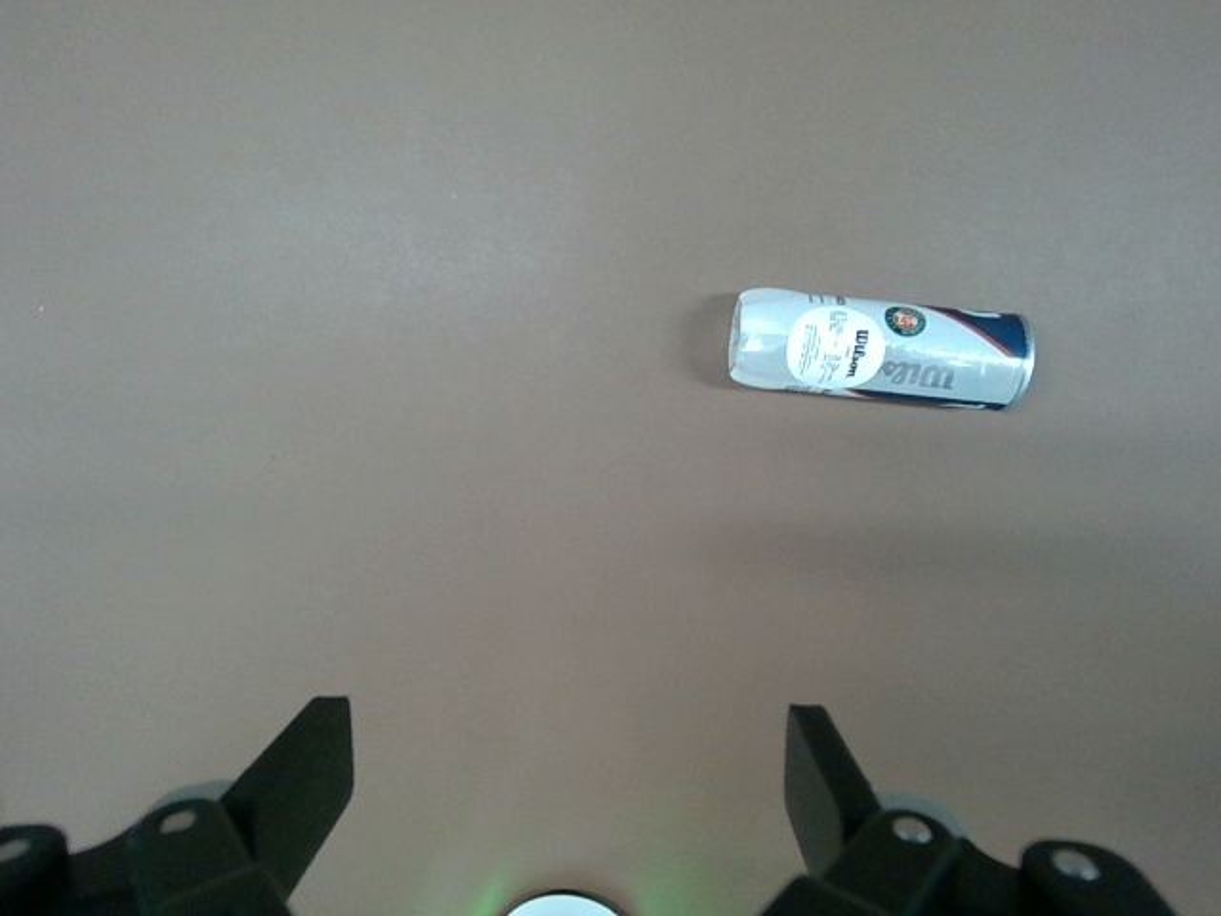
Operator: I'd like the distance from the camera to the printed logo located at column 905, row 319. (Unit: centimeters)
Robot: approx. 53 cm
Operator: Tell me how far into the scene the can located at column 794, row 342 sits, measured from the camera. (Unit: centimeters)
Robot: approx. 53 cm
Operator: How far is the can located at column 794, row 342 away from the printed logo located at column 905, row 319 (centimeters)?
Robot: approx. 8 cm
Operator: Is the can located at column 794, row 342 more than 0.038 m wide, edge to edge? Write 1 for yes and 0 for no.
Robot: 1
